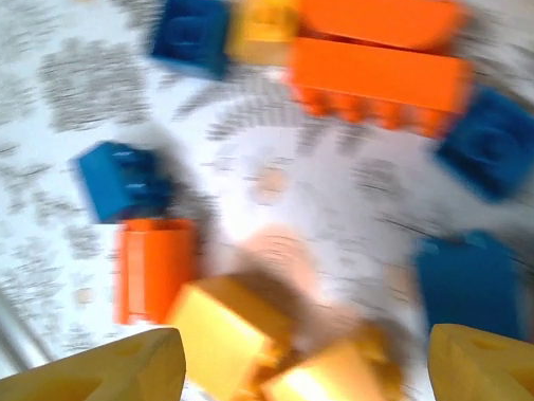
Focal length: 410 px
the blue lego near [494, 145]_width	3.0 centimeters.
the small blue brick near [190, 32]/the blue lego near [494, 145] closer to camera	The blue lego.
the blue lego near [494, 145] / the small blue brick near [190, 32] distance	13.4 centimeters.
